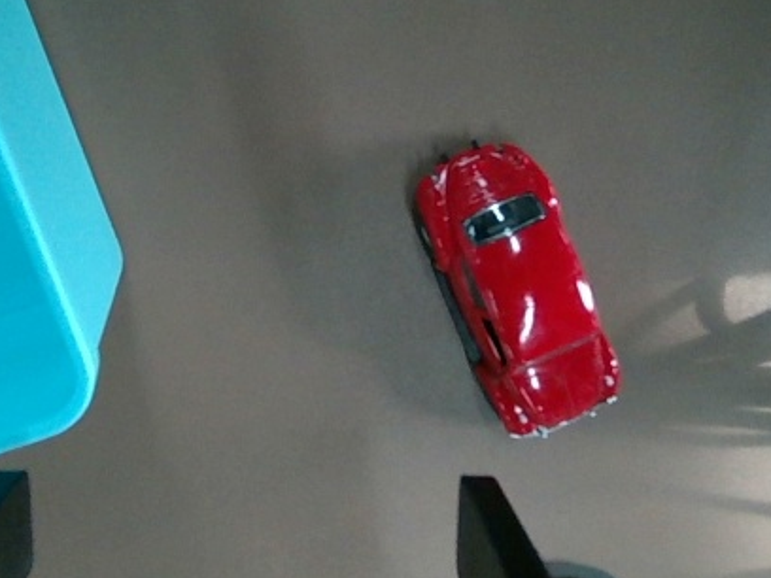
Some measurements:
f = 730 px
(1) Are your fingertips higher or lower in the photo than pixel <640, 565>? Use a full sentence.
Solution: The fingertips are higher in the photo.
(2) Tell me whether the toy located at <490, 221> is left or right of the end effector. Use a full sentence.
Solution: The side of the gripper that the toy located at <490, 221> is on is the right.
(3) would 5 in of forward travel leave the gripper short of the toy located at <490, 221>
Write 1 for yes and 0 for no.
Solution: 0
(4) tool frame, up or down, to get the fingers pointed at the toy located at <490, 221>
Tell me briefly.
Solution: The gripper should go up.
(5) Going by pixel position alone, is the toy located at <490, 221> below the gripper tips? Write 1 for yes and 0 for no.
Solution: 0.
